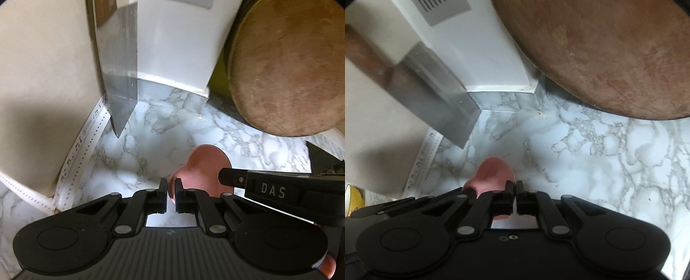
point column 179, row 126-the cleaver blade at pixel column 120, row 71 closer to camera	The cleaver blade at pixel column 120, row 71
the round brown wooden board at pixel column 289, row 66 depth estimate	17.5 cm
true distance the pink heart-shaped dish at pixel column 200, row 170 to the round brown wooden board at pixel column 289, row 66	20.8 cm
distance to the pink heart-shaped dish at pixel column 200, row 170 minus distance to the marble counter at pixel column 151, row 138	-10.1 cm
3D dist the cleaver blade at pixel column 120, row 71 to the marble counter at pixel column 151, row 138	12.5 cm
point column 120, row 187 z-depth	22.3 cm
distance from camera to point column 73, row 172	16.3 cm
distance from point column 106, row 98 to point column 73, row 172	11.7 cm
